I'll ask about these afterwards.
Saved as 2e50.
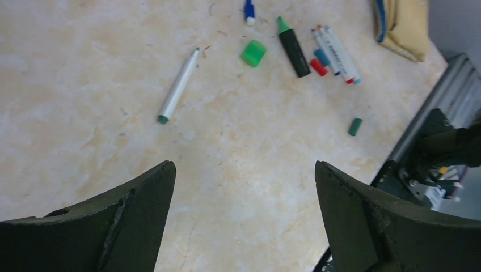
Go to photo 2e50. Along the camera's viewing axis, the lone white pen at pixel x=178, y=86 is 11.6 in out.
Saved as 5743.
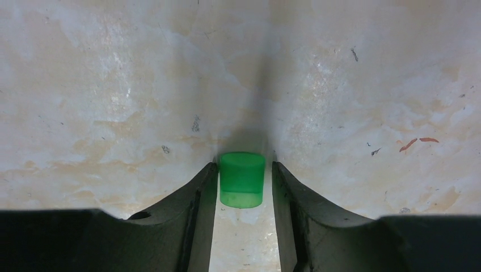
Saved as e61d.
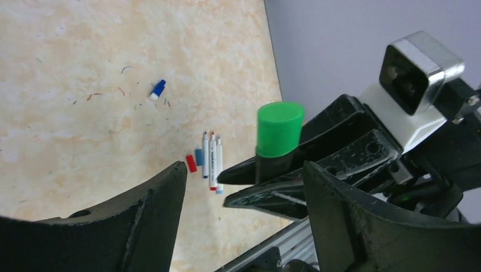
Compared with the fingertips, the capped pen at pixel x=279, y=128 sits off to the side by 0.7 in to the right.
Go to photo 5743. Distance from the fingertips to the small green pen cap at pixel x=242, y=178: 0.5 in.
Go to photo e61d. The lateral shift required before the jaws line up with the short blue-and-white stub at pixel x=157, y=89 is 5.6 in to the left.
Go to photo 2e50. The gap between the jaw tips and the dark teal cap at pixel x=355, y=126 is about 12.2 in.
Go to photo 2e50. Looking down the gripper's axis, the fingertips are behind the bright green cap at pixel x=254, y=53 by 8.9 in.
